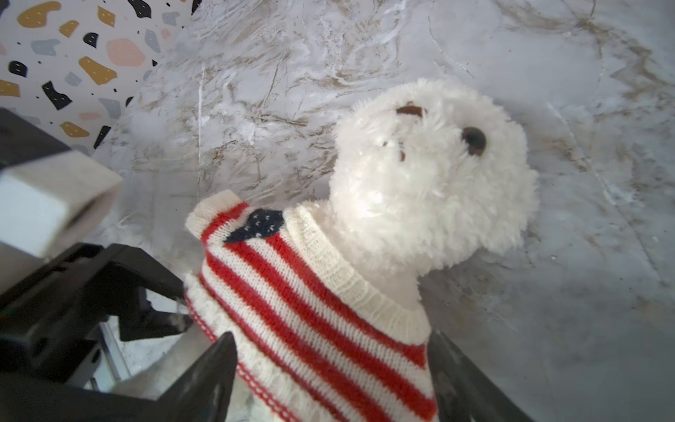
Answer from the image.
Cutting the photo along a vertical line between the teddy bear and the black bead eye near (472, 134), which half, left or right, would the teddy bear end up in? left
If you read the image row by row starting at the top edge, which of the teddy bear or the black bead eye comes up first? the black bead eye
With the least rotation, the arm should get the black bead eye off the edge of the image. Should the camera yaw left or right? left
